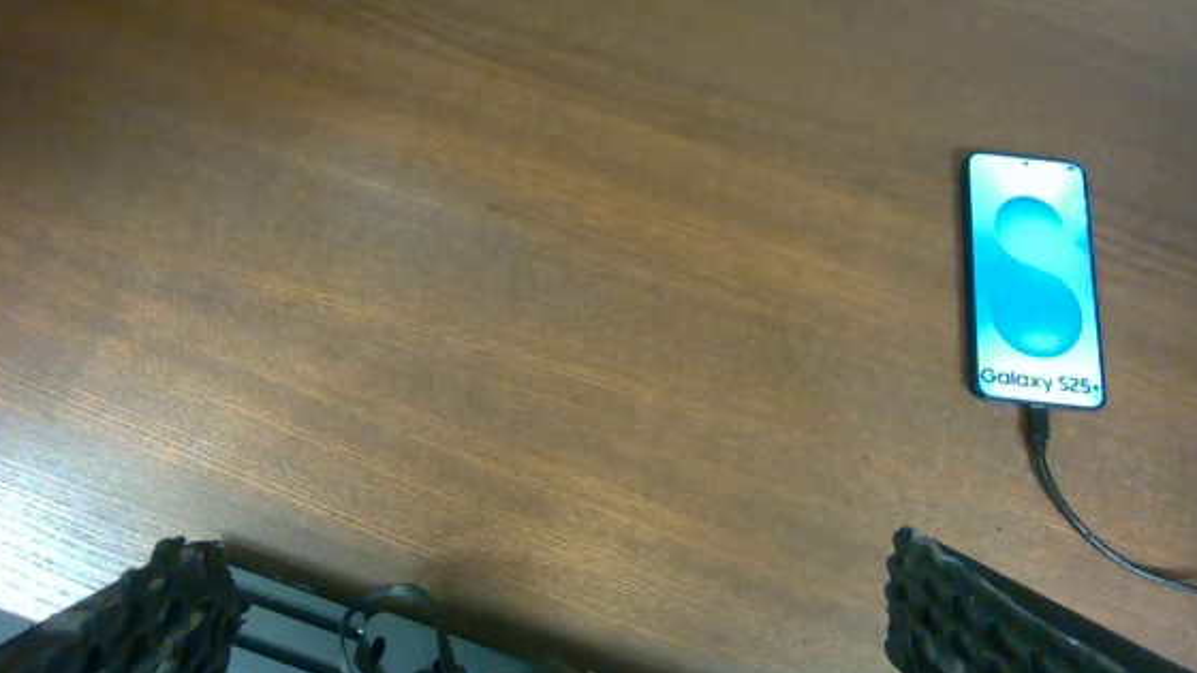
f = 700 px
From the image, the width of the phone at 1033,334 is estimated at 8 centimeters.
